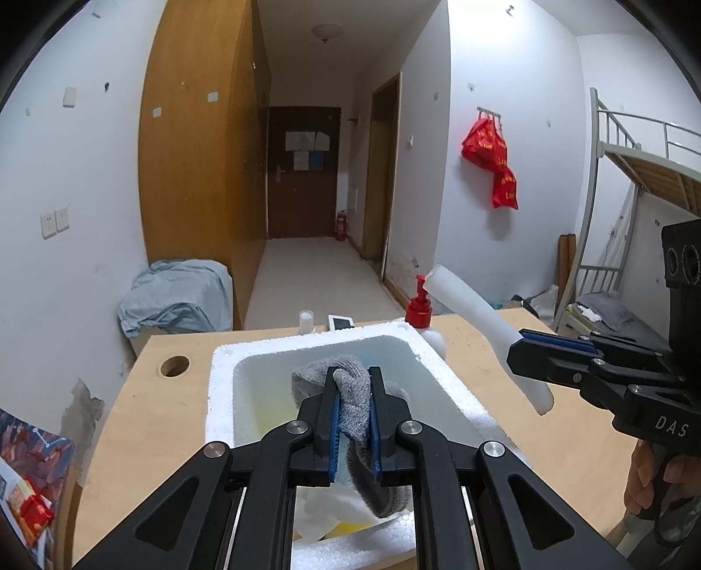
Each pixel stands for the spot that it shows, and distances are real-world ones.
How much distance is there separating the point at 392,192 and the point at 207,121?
5.327ft

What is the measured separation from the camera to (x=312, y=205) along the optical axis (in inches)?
150.95

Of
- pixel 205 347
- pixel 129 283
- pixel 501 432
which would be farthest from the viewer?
pixel 129 283

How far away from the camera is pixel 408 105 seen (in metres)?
1.674

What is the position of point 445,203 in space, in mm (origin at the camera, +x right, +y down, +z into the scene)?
(575, -627, 1508)

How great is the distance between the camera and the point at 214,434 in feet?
0.430

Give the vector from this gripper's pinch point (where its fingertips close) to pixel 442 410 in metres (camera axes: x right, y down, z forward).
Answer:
(0.065, 0.040, 0.045)

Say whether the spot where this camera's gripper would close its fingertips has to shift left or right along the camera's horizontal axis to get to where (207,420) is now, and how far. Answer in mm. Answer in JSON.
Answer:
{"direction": "left", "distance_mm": 90}

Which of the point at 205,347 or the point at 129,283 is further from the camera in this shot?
the point at 129,283

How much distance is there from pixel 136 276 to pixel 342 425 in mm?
1702

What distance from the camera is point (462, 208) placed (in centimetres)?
154.0

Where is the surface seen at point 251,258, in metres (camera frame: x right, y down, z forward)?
(-0.926, -0.435, 2.346)

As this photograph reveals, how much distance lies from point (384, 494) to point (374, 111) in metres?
3.172

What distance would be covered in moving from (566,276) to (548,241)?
42.3 centimetres

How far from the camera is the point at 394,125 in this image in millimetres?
2021

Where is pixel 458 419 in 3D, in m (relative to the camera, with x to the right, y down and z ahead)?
(0.071, 0.076, 0.158)

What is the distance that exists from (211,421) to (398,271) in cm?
219.2

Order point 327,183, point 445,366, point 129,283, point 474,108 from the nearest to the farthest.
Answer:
point 445,366
point 129,283
point 474,108
point 327,183

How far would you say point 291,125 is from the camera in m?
3.183

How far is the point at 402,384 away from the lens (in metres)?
0.224

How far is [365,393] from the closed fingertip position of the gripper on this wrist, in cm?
3.2

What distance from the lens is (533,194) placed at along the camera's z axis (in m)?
1.591

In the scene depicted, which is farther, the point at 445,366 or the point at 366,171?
the point at 366,171

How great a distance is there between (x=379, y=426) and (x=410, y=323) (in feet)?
0.657

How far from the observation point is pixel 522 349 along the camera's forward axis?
0.113 m

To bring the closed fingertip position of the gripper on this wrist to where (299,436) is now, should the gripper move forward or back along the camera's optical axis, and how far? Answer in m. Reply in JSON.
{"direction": "back", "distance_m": 0.054}

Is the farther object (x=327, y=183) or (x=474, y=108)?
(x=327, y=183)
